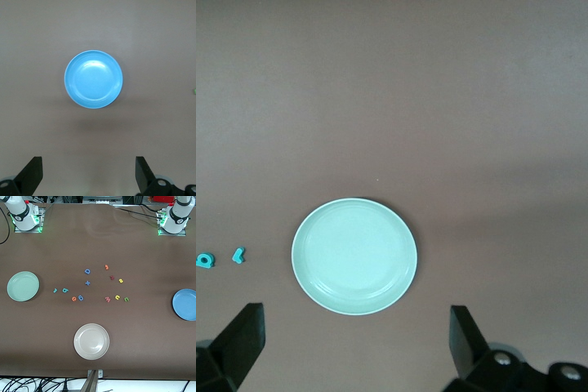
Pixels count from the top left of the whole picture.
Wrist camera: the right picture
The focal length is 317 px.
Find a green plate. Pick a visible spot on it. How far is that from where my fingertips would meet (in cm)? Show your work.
Where the fingertips would meet: at (359, 312), depth ≈ 16.4 cm
Green plate: at (355, 256), depth ≈ 52.2 cm
Forward = object depth - fingertip depth = 52.2 - 16.4 = 35.8 cm
Right of the fingertips ≈ -3.1 cm
Down from the fingertips ≈ 3.9 cm
Distance = sqrt(forward^2 + right^2 + down^2) = sqrt(35.8^2 + (-3.1)^2 + 3.9^2) = 36.1 cm
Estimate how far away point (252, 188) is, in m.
0.506
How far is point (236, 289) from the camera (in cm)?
54.6
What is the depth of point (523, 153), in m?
0.481
